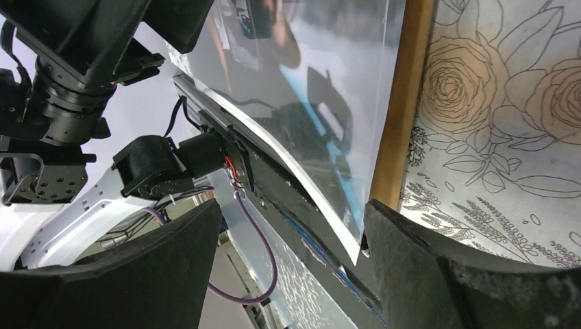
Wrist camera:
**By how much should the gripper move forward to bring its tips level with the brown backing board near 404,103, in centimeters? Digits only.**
2.9

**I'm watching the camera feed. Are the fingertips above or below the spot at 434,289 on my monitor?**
above

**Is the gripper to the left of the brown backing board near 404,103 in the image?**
yep

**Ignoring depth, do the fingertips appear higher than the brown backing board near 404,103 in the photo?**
nope

